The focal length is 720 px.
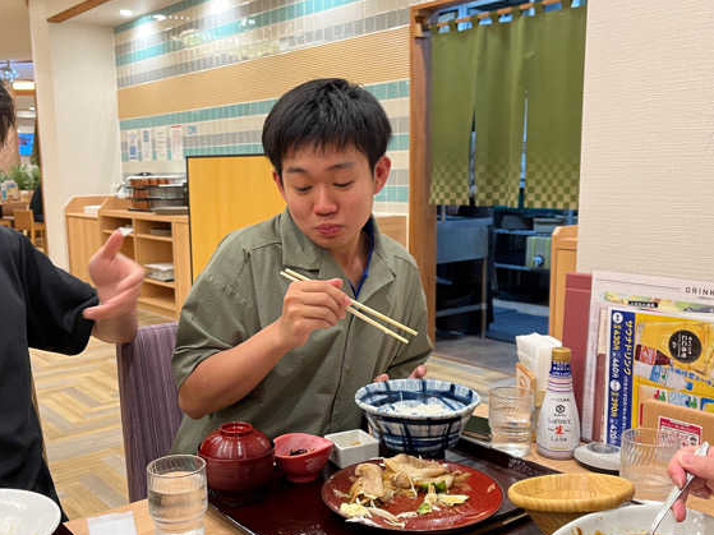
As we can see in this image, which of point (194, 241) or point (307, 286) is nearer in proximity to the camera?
point (307, 286)

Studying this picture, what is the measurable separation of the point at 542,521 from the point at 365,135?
3.07 ft

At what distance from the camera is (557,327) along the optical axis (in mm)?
3128

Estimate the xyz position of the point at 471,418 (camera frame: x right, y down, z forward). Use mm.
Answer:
(263, 347, 1657)

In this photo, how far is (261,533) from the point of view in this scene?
106cm

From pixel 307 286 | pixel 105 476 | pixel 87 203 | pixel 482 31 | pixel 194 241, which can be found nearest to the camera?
pixel 307 286

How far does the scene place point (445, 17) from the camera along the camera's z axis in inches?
191

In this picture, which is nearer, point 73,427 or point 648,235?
point 648,235

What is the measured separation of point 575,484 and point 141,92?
769 centimetres

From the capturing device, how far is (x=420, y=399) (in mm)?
1527

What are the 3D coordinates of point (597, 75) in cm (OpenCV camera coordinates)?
(55, -44, 170)

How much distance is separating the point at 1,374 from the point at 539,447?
110 cm

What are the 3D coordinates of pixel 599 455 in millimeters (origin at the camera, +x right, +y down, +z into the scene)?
(471, 366, 1411)

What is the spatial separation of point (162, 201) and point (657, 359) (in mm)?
5972

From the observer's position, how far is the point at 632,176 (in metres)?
1.66

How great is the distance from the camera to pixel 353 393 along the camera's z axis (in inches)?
67.2

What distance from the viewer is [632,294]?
1509 millimetres

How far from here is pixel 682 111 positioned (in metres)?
1.57

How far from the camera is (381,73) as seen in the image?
16.7ft

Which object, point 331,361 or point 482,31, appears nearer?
point 331,361

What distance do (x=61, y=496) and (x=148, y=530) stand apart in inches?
87.5

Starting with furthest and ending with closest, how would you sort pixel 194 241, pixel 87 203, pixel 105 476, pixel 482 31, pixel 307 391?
1. pixel 87 203
2. pixel 194 241
3. pixel 482 31
4. pixel 105 476
5. pixel 307 391

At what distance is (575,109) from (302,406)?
3230 mm
